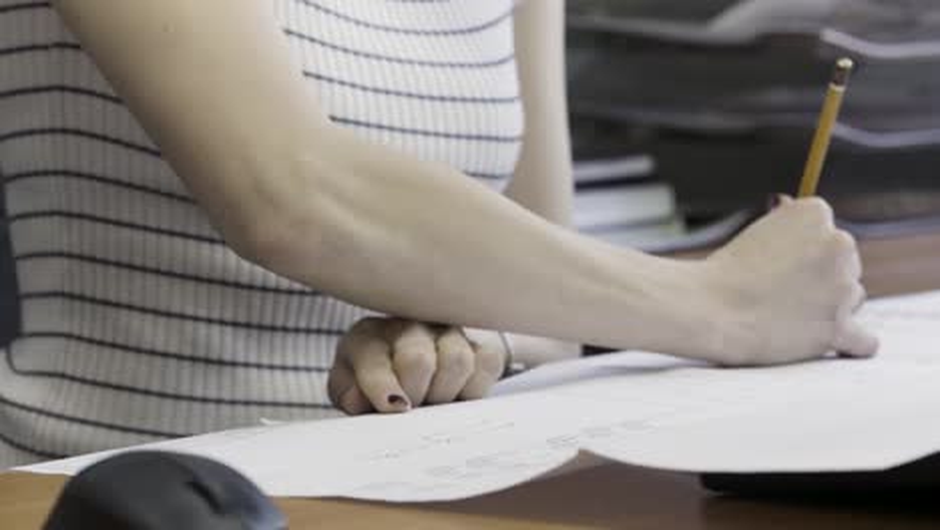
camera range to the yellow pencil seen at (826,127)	141 cm
